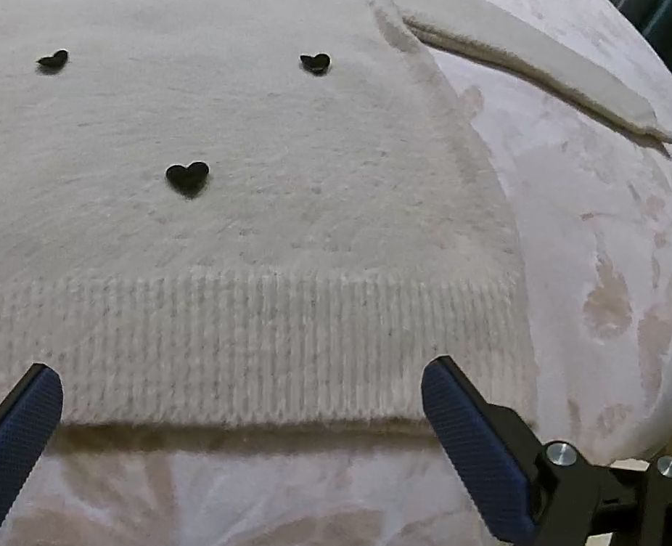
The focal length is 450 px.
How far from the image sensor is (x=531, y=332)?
23.1 cm

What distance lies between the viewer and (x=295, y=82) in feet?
0.88

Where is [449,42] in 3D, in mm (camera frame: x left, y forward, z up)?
(-110, 352, 198)

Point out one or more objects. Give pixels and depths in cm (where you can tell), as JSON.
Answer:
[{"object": "pink floral cover", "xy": [639, 234]}, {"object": "cream fuzzy sweater", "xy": [124, 139], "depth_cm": 20.7}, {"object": "ribbed hem", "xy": [240, 335], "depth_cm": 17.9}]

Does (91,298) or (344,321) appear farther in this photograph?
(344,321)

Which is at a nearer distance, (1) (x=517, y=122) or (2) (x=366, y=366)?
(2) (x=366, y=366)

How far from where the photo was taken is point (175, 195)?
0.653 ft

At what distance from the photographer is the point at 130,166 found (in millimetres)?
200

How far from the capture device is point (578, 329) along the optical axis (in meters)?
0.24

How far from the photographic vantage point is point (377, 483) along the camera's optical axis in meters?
0.17

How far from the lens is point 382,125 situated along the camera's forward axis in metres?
0.27

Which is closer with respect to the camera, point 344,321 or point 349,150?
point 344,321

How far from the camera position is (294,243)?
207mm

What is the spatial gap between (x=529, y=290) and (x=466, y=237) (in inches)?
2.01

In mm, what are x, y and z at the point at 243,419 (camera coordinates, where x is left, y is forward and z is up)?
(34, 165, -57)

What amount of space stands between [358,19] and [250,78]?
5.42 inches

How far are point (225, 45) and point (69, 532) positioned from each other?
0.966 feet

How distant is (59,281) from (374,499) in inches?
6.36
